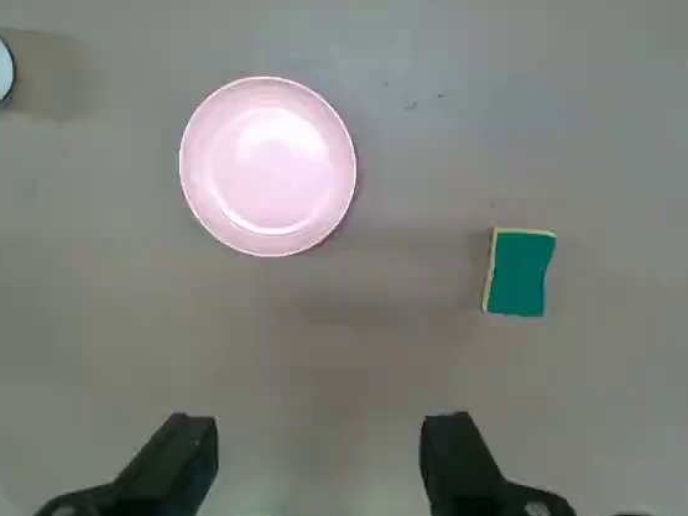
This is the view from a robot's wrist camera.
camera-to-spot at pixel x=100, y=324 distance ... 0.619 metres
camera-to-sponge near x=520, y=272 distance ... 0.554 metres
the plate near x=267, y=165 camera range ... 0.557 metres
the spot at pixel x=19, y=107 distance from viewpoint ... 0.557 metres
